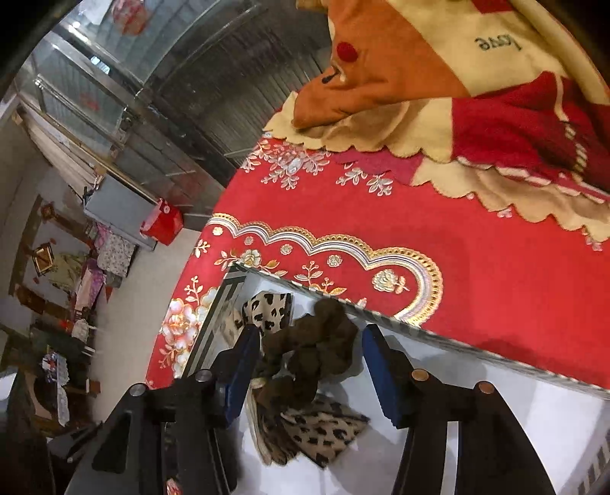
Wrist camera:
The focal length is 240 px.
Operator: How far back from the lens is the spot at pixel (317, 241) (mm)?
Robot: Approx. 199 mm
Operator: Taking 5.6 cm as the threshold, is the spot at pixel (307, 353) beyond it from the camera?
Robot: Yes
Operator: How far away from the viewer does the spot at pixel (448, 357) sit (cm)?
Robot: Approx. 11.4 cm
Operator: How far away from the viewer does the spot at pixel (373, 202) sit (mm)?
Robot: Approx. 187 mm
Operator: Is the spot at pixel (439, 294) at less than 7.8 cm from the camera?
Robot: No
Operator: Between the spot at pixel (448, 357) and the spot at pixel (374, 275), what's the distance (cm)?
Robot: Approx. 7.7 cm
